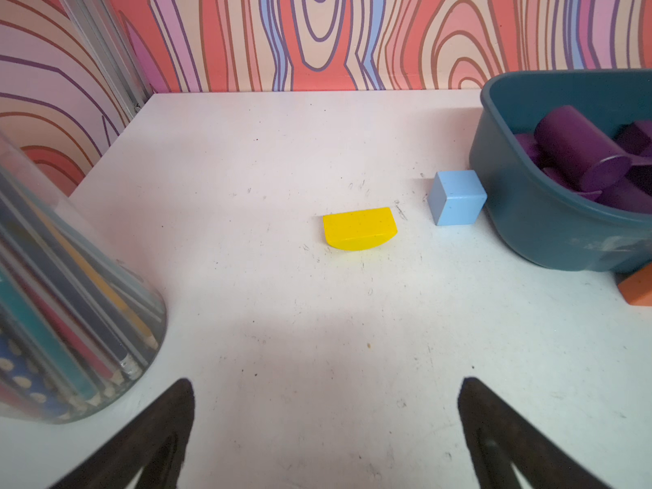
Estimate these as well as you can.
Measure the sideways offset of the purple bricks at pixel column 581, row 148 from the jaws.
right: 0.175 meters
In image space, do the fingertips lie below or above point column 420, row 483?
above
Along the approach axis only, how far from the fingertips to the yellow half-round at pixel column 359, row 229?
about 0.122 meters
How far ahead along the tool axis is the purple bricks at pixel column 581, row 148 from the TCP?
about 0.131 meters
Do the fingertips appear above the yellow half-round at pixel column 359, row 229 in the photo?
no
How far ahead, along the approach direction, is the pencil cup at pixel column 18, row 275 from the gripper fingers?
about 0.023 meters
